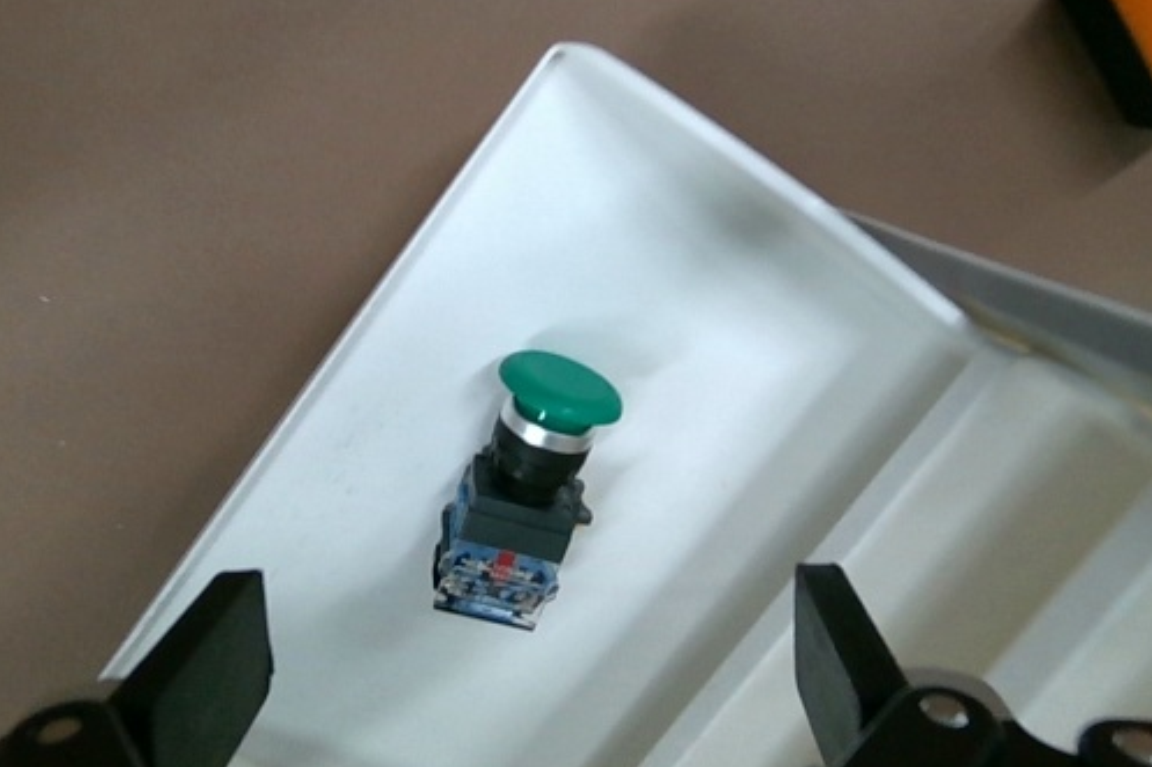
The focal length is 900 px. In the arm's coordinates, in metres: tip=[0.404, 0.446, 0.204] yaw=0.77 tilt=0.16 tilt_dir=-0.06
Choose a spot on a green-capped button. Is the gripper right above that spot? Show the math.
Green-capped button: at (566, 397)
Where the gripper would land: (512, 394)
Gap right in the picture: about 0.015 m
Gap up in the picture: about 0.000 m
Picture right, in the arm's axes = (cos(yaw), sin(yaw)) = (cos(0.77), sin(0.77)) = (0.718, 0.696)
Picture up, in the arm's axes = (-sin(yaw), cos(yaw)) = (-0.696, 0.718)
Move = gap right * picture right + gap up * picture up = 0.015 * (0.718, 0.696) + 0.000 * (-0.696, 0.718) = (0.011, 0.010) m
New position = tip + move = (0.404, 0.446) + (0.011, 0.010) = (0.415, 0.456) m
Distance to move = sqrt(0.011^2 + 0.010^2) = 0.015 m
Lined up (within 0.02 m)? 0.015 < 0.02, so yes
